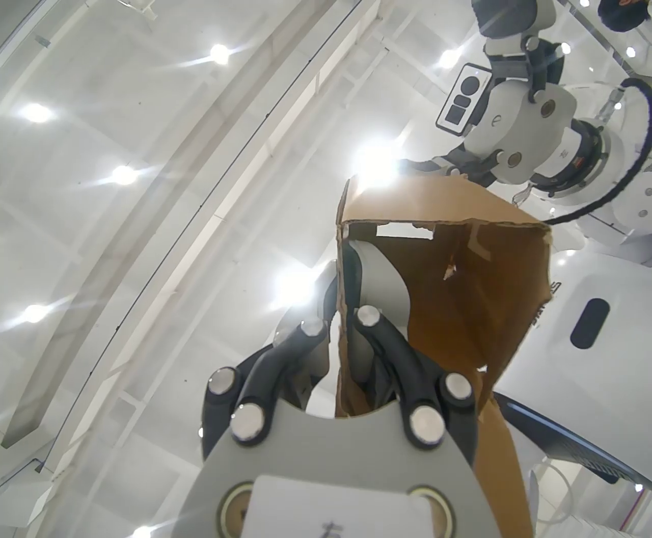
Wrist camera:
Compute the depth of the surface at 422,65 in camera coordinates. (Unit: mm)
3656
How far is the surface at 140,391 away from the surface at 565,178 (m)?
6.46
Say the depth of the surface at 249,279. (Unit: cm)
432
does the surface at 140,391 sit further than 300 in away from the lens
no
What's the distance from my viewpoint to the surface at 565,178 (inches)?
8
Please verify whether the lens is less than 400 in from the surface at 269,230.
yes
